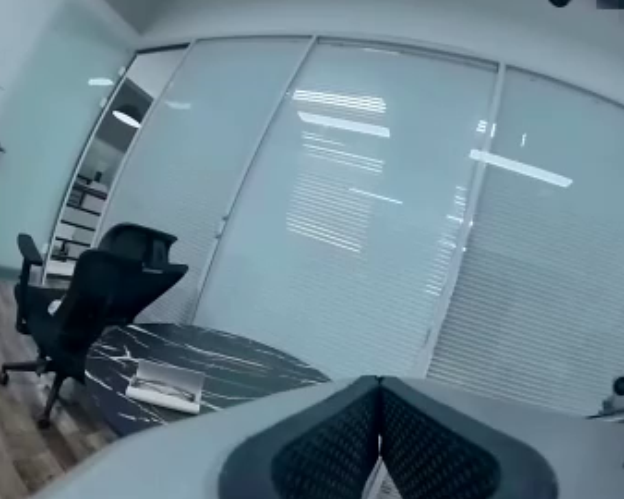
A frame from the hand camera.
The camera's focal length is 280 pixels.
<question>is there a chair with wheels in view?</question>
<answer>yes, there is</answer>
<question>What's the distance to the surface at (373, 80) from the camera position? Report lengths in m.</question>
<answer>1.28 metres</answer>
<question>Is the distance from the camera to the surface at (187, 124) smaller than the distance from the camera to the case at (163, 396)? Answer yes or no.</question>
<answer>no</answer>
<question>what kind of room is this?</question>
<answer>an office with glass partitions</answer>
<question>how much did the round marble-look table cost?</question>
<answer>The photo doesn't show what it cost, so I can't tell.</answer>
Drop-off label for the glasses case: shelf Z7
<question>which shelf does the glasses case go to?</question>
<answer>It goes to shelf Z7.</answer>
